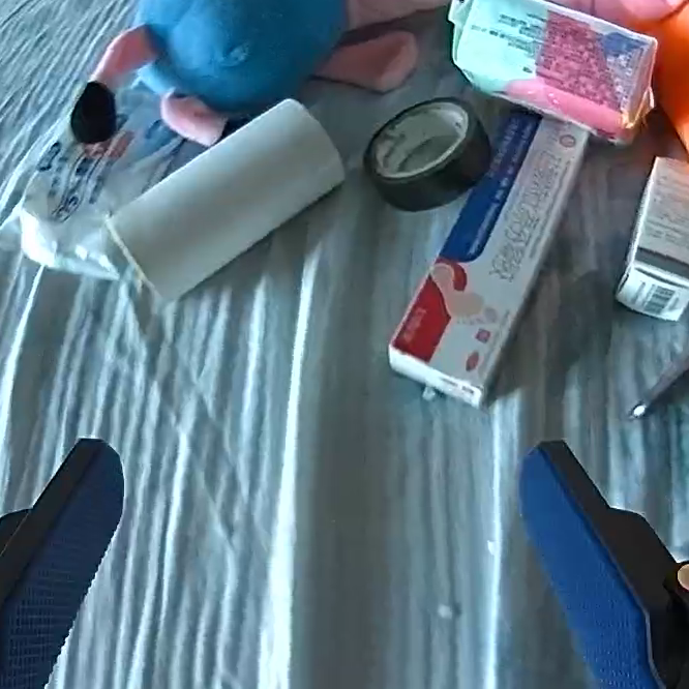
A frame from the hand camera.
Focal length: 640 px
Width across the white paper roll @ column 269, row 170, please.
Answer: I'd say 4.4 cm.
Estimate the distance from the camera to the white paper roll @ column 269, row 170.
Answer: Estimated at 26.2 cm.
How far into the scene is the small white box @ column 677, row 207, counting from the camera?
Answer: The small white box @ column 677, row 207 sits about 23.0 cm away.
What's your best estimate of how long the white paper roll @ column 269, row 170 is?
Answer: It's about 9.6 cm long.
